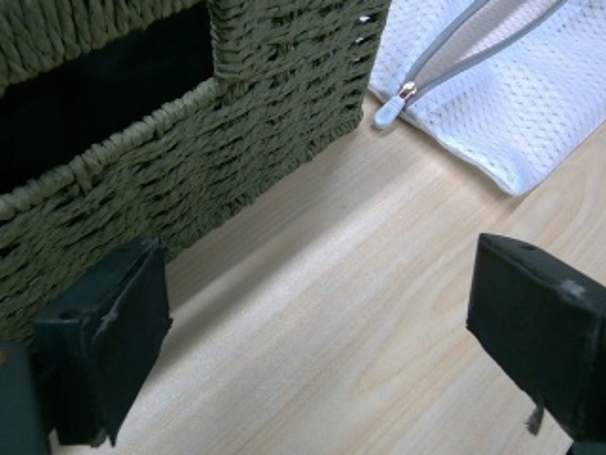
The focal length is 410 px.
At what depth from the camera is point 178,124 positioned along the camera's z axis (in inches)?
4.99

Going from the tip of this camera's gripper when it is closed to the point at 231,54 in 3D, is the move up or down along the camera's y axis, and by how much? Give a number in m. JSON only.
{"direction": "up", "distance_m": 0.058}

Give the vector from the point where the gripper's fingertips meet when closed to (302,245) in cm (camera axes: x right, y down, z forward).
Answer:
(-0.7, 0.2, 7.7)

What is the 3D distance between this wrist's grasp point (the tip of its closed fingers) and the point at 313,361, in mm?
69

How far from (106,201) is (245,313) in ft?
0.238

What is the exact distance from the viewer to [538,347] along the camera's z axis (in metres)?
0.076

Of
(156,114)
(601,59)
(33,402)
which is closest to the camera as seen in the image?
(33,402)

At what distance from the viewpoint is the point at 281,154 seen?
0.188 meters

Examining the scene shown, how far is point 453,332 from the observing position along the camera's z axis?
17.5 cm

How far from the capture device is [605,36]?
269 mm

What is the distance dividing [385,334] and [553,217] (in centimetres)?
11.3

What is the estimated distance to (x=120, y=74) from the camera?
0.109m

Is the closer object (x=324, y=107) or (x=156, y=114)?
(x=156, y=114)

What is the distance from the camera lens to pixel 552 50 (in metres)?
0.266

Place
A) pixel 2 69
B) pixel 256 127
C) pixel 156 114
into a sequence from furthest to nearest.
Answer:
1. pixel 256 127
2. pixel 156 114
3. pixel 2 69

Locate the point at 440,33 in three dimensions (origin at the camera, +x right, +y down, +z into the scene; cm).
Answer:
(8.3, -11.8, 25.2)

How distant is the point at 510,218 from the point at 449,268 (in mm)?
47

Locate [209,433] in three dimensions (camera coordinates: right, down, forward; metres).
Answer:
(-0.034, 0.074, 0.146)

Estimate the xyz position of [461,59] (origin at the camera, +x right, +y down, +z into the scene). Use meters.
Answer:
(0.099, -0.106, 0.261)

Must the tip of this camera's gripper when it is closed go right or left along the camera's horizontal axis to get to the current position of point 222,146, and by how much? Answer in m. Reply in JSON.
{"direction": "left", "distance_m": 0.036}

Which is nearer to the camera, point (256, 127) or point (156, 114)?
point (156, 114)

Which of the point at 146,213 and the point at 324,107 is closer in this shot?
the point at 146,213

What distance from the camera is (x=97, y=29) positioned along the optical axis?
0.280ft

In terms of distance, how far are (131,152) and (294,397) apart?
0.105 metres

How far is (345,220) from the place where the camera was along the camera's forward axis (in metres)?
0.199

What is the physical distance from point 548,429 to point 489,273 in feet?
0.361

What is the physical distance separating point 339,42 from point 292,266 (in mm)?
95
